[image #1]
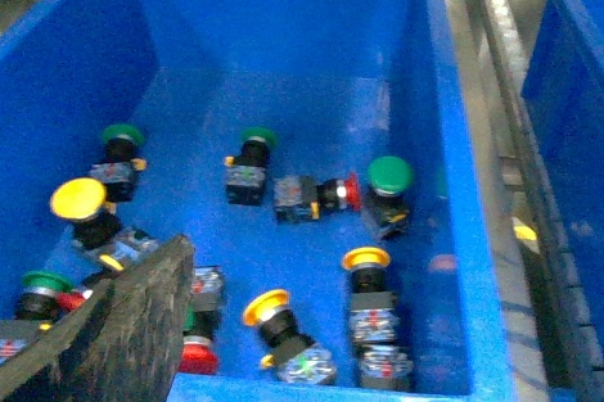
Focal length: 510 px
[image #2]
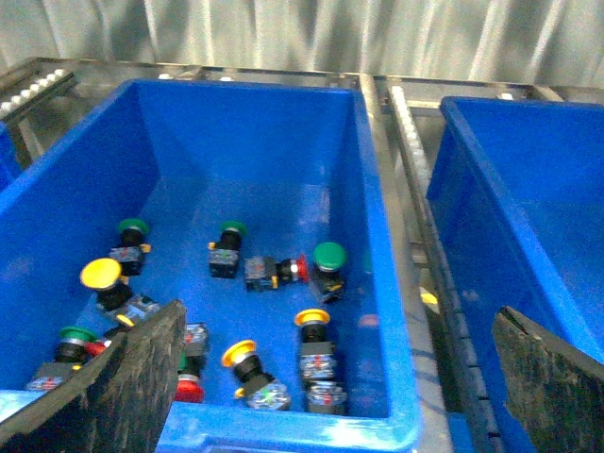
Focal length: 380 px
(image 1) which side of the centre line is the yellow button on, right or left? left
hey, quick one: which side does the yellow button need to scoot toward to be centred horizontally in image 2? right
